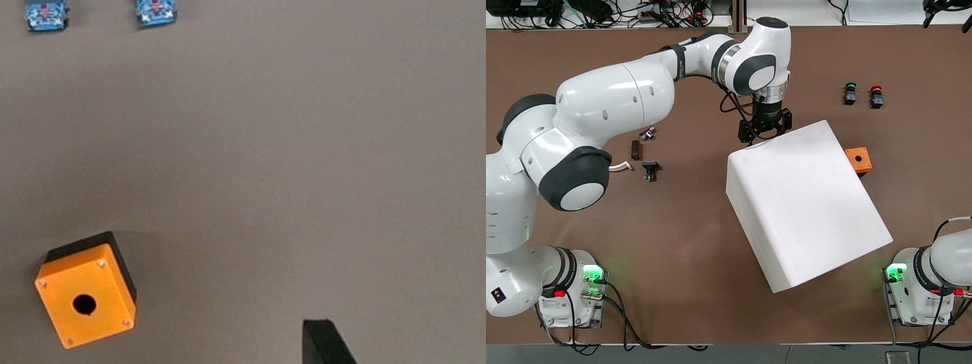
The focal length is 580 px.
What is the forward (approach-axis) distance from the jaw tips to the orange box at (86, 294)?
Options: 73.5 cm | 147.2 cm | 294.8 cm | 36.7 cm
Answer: 36.7 cm
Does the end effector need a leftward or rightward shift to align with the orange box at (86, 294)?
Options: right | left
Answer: left
